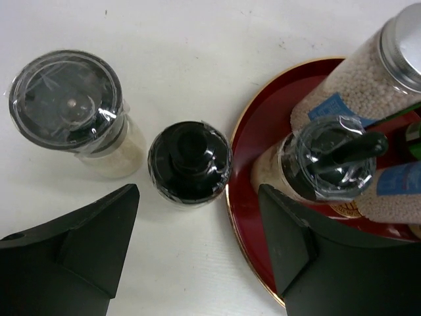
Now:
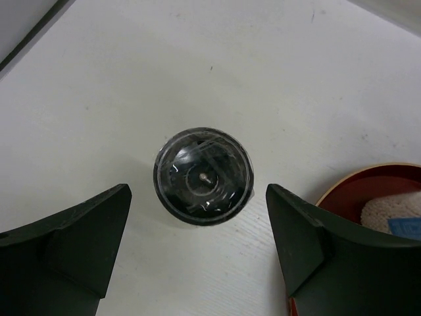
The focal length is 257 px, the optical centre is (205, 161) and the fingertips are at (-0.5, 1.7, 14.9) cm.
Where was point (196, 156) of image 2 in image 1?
[51, 81]
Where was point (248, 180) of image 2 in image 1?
[115, 92]
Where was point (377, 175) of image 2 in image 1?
[299, 79]
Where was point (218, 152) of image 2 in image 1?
[75, 72]
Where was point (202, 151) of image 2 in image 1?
[56, 75]
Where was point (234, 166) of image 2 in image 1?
[96, 81]
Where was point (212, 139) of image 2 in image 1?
[64, 60]
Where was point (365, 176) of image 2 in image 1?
[287, 83]
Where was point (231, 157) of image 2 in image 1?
[90, 72]
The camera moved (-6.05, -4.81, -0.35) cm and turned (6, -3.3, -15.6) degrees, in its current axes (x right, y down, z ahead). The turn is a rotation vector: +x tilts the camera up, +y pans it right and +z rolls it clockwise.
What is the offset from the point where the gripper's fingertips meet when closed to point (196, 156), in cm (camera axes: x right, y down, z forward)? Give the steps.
In image 1: (51, 81)
Lens distortion: small
Corrected for the turn = (51, 81) rotated by (-6, 3.3, 15.6) degrees = (97, 77)
Parallax in x = 97 − 196 = -99 px
Pixels from centre = 97 − 205 = -108 px
Depth = (focal length × move right − pixels from centre × move ahead) / parallax = (257 × (-6.05) − (-108) × (-0.35)) / (-99) = (-1554.85 − 37.8) / (-99) = -1592.65 / (-99) = 16.1 cm
Right of the camera = (x − centre x) × depth / focal length = (196 − 205) × 16.1 / 257 = -0.6 cm
Down from the camera = (y − centre y) × depth / focal length = (156 − 161) × 16.1 / 257 = -0.3 cm
Offset = (right, down, depth) − fingertips = (-0.6, -0.3, 16.1) − (-0.5, 1.7, 14.9) = (-0.1, -2.0, 1.2) cm
Would closing now pinch that exact spot? no
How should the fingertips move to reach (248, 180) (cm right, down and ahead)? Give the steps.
In image 1: (115, 92)
Lens distortion: small
Corrected for the turn = (115, 92) rotated by (-6, 3.3, 15.6) degrees = (150, 102)
Parallax in x = 150 − 248 = -98 px
Pixels from centre = 150 − 205 = -55 px
Depth = (focal length × move right − pixels from centre × move ahead) / parallax = (257 × (-6.05) − (-55) × (-0.35)) / (-98) = (-1554.85 − 19.25) / (-98) = -1574.1 / (-98) = 16.1 cm
Right of the camera = (x − centre x) × depth / focal length = (248 − 205) × 16.1 / 257 = 2.7 cm
Down from the camera = (y − centre y) × depth / focal length = (180 − 161) × 16.1 / 257 = 1.2 cm
Offset = (right, down, depth) − fingertips = (2.7, 1.2, 16.1) − (-0.5, 1.7, 14.9) = (3.2, -0.5, 1.2) cm
Would closing now pinch that exact spot? maybe
